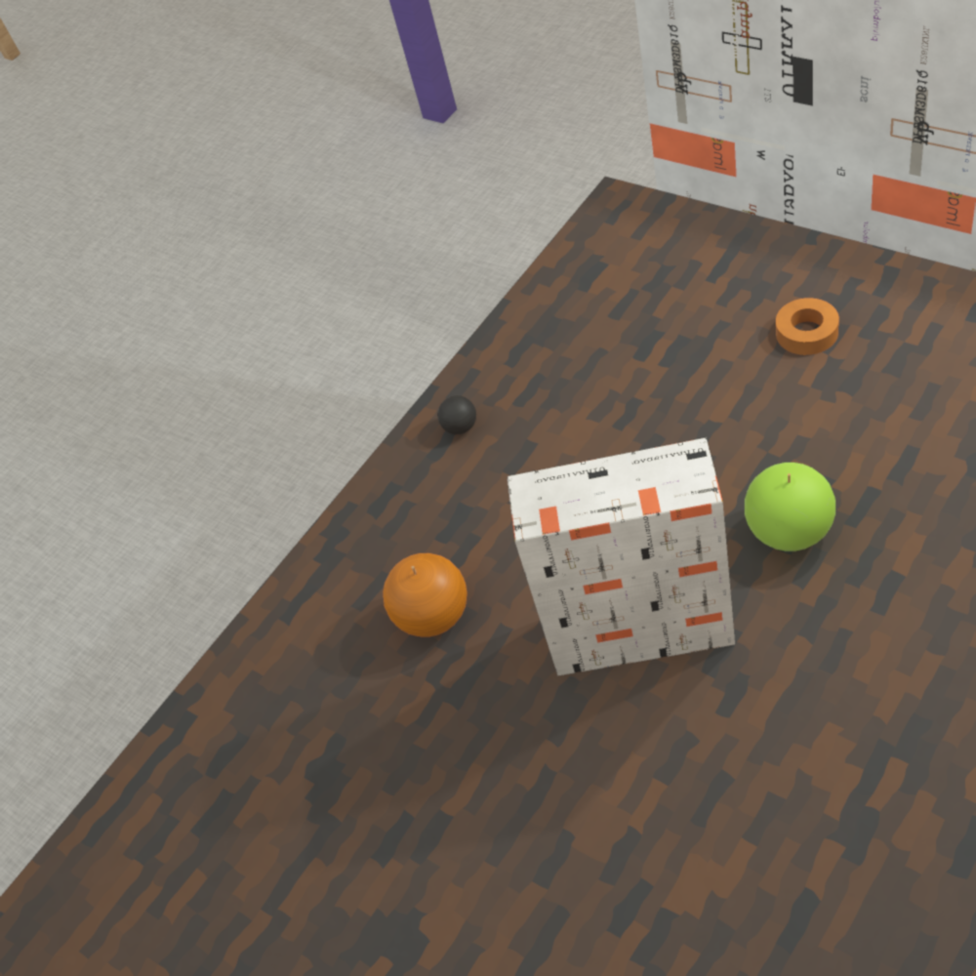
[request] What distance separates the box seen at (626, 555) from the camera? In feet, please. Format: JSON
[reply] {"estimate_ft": 3.0}
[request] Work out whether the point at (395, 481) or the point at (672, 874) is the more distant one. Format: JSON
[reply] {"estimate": "point at (395, 481)"}
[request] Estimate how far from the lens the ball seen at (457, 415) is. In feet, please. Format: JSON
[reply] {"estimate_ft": 4.0}
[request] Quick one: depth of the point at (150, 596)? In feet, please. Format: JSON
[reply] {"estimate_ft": 6.9}
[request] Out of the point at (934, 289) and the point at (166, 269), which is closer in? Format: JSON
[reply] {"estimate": "point at (934, 289)"}
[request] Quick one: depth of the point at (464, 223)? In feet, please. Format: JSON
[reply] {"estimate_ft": 8.3}
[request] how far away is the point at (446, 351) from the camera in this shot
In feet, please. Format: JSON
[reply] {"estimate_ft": 7.6}
